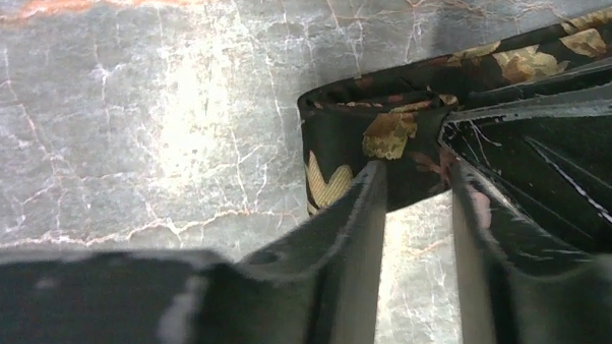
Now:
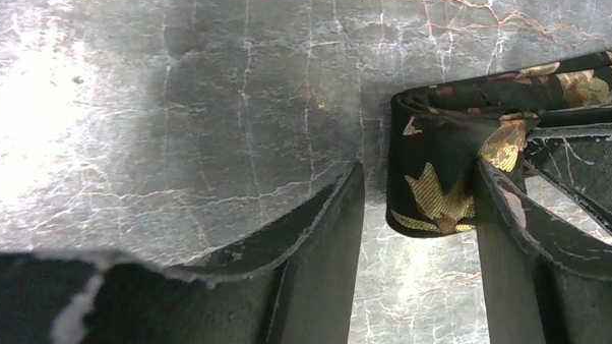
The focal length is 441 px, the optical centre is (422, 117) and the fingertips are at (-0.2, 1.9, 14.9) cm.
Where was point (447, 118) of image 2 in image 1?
[345, 111]
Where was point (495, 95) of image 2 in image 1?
[422, 80]
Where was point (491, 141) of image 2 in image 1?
[370, 135]
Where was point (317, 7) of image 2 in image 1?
[222, 15]
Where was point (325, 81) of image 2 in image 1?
[239, 78]
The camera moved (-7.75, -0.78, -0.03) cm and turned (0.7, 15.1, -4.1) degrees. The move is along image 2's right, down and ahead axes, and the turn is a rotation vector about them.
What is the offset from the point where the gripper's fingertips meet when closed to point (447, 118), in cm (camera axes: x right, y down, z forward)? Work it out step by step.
In image 1: (345, 111)
Lens distortion: small
Without the rotation = (345, 111) rotated by (-0.7, -15.1, 4.1) degrees = (217, 106)
Shift in x = 217 − 447 = -230 px
Pixels from centre = 217 − 422 = -205 px
Depth = (focal length × move right − pixels from centre × move ahead) ÷ shift = (441 × (-7.75) − (-205) × (-0.03)) ÷ (-230) = (-3417.75 − 6.15) ÷ (-230) = -3423.9 ÷ (-230) = 14.9 cm
Right of the camera = (x − centre x) × depth ÷ focal length = (447 − 422) × 14.9 ÷ 441 = 0.8 cm
Down from the camera = (y − centre y) × depth ÷ focal length = (118 − 117) × 14.9 ÷ 441 = 0.0 cm
From the fingertips = (right, down, depth) − fingertips = (0.8, 0.0, 14.9) − (-0.2, 1.9, 14.9) = (1.0, -1.9, 0.0) cm
Between the fingers? maybe
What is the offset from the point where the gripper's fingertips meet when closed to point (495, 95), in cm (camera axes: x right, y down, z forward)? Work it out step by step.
In image 1: (422, 80)
Lens distortion: small
Without the rotation = (422, 80) rotated by (-0.7, -15.1, 4.1) degrees = (306, 80)
Shift in x = 306 − 495 = -189 px
Pixels from centre = 306 − 422 = -116 px
Depth = (focal length × move right − pixels from centre × move ahead) ÷ shift = (441 × (-7.75) − (-116) × (-0.03)) ÷ (-189) = (-3417.75 − 3.48) ÷ (-189) = -3421.23 ÷ (-189) = 18.1 cm
Right of the camera = (x − centre x) × depth ÷ focal length = (495 − 422) × 18.1 ÷ 441 = 3.0 cm
Down from the camera = (y − centre y) × depth ÷ focal length = (95 − 117) × 18.1 ÷ 441 = -0.9 cm
From the fingertips = (right, down, depth) − fingertips = (3.0, -0.9, 18.1) − (-0.2, 1.9, 14.9) = (3.2, -2.8, 3.2) cm
Between the fingers? no
